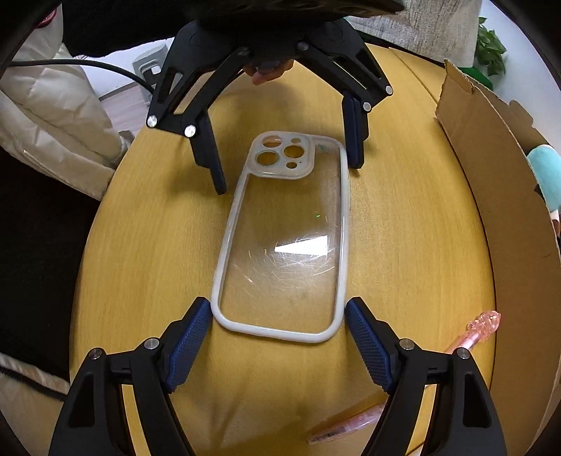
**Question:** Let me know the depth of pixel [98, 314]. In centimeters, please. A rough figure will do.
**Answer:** 12 cm

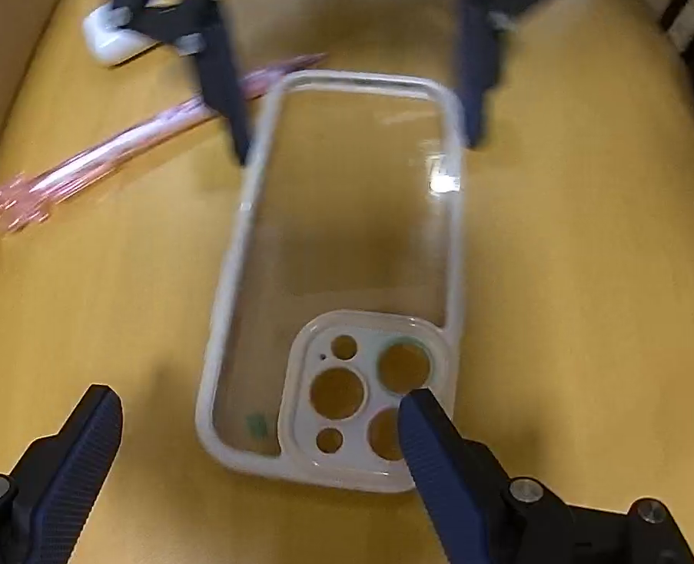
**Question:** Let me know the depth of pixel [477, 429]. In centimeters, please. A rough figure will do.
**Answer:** 14 cm

